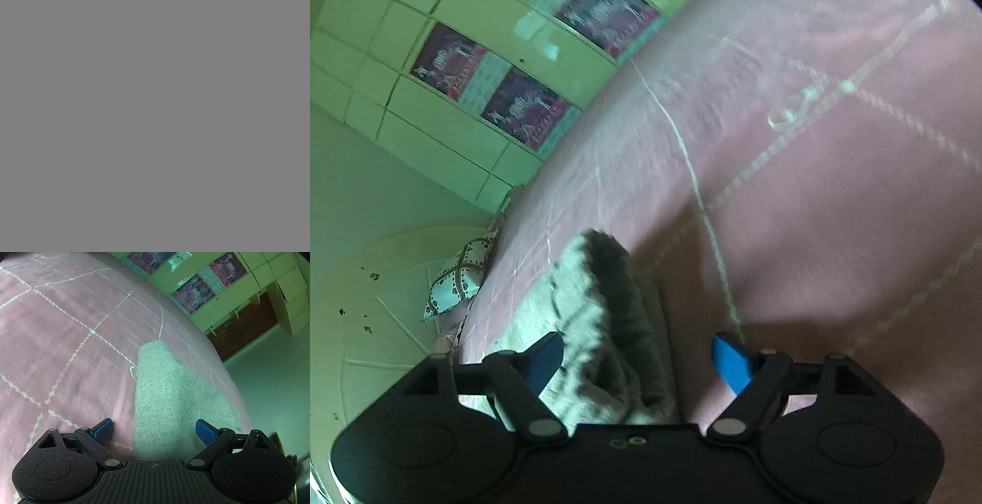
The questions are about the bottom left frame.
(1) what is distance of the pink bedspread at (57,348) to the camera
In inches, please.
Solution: Close to 5.2 in.
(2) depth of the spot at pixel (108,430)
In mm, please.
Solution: About 115 mm from the camera.
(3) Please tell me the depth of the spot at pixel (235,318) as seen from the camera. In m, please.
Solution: I'd estimate 2.219 m.
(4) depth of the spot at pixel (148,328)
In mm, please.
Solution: It's about 356 mm away.
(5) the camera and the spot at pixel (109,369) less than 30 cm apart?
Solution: Yes
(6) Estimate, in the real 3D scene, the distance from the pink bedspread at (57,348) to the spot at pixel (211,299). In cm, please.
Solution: About 208.6 cm apart.
